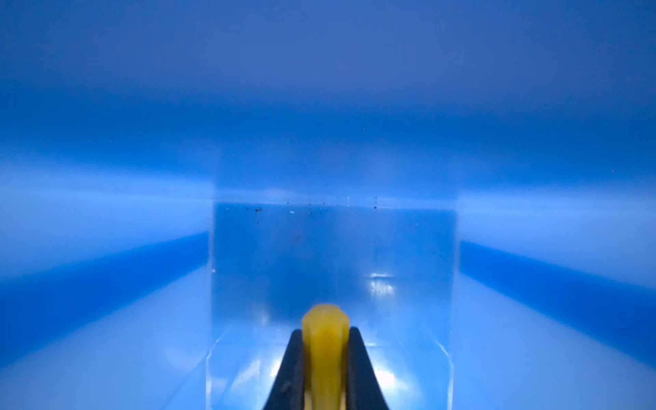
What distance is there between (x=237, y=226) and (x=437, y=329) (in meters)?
0.118

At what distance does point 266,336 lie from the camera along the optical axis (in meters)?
0.123

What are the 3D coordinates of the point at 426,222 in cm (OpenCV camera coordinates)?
(5.4, 0.7, 12.1)

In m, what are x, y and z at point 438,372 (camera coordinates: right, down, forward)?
(0.062, 0.082, 0.123)

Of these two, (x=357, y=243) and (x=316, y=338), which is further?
(x=357, y=243)

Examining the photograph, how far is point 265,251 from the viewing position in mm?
121

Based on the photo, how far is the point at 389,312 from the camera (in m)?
0.123

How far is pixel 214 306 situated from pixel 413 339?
4.26 inches

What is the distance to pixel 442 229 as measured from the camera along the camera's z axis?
12.1 cm

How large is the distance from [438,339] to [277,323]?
8.7 centimetres

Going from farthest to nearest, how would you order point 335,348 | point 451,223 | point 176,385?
point 451,223
point 176,385
point 335,348

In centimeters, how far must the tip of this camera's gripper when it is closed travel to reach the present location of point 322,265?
3.5

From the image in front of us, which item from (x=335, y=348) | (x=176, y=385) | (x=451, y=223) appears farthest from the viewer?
(x=451, y=223)

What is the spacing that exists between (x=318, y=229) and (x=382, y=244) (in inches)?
1.35

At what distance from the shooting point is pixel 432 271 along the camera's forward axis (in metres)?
0.122

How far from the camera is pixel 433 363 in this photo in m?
0.123

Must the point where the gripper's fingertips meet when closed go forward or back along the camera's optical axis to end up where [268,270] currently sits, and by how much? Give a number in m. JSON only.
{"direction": "forward", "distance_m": 0.027}

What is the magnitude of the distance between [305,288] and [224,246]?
48 millimetres

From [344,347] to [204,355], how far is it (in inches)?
3.38

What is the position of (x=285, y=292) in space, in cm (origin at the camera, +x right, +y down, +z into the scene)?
(-2.0, 4.1, 12.2)

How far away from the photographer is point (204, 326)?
0.118 meters

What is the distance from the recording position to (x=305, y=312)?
122 mm

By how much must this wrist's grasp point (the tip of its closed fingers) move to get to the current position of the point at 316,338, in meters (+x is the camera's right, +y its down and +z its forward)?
(-0.002, -0.009, -0.015)

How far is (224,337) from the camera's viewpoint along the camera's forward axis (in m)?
0.123

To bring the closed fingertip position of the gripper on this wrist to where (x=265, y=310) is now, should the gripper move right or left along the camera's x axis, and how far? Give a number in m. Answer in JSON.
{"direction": "left", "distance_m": 0.030}

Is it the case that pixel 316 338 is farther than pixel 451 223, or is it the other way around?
pixel 451 223
